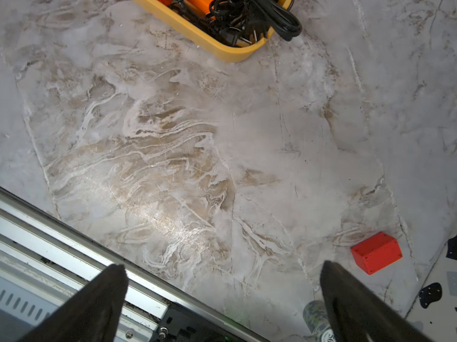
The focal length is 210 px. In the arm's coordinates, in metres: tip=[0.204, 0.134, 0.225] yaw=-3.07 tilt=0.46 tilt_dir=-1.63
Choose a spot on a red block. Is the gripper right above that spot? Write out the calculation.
Red block: at (377, 252)
Going straight down, the gripper lands at: (217, 191)
Gap right in the image ≈ 0.231 m
Gap up in the image ≈ -0.080 m
Image right, in the arm's axes = (cos(yaw), sin(yaw)) = (cos(-3.07), sin(-3.07)) = (-0.997, -0.072)
Image up, in the arm's axes = (-sin(yaw), cos(yaw)) = (0.072, -0.997)
Move = gap right × image right + gap up × image up = 0.231 × (-0.997, -0.072) + (-0.080) × (0.072, -0.997) = (-0.236, 0.063) m
Goal = tip + move = (0.204, 0.134) + (-0.236, 0.063) = (-0.032, 0.197) m
Distance to move = √((-0.236)² + 0.063²) = 0.244 m
Lined up (within 0.02 m)? 0.244 ≥ 0.02, so no
